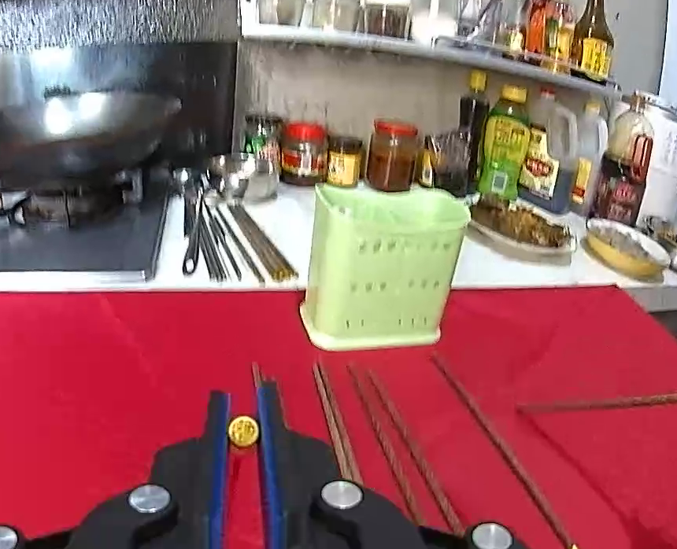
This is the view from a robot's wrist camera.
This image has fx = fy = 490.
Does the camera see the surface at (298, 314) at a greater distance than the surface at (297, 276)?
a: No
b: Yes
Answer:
a
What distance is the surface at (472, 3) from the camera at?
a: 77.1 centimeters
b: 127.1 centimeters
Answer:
a
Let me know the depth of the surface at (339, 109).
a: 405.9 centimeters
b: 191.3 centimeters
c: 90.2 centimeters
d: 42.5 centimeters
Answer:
c
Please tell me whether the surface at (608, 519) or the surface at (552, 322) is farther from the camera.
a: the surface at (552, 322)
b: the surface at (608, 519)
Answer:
a
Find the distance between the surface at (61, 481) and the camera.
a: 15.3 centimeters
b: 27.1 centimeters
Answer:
b
